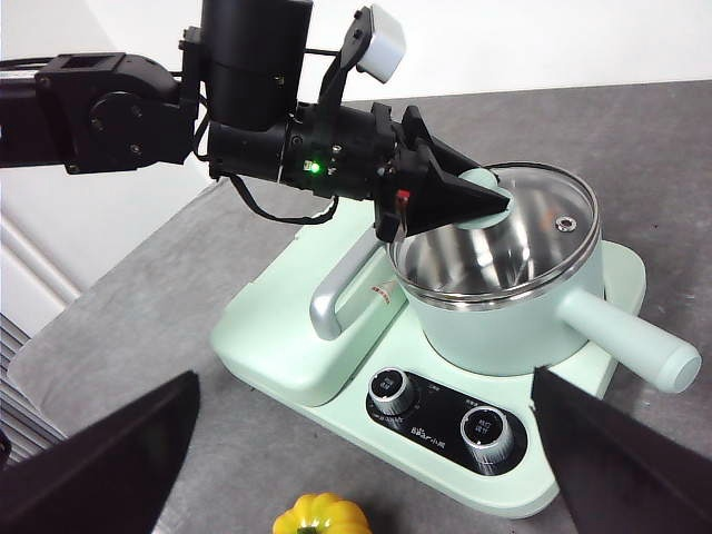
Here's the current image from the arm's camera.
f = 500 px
Guess how far point (396, 136) is from the lens. 33.6 cm
What's the z-distance of point (535, 486) from the camera? 32.2 cm
Estimate how far from the lens point (279, 437) is. 49.5 cm
how far is it point (535, 486) to point (279, 437) 26.0 cm
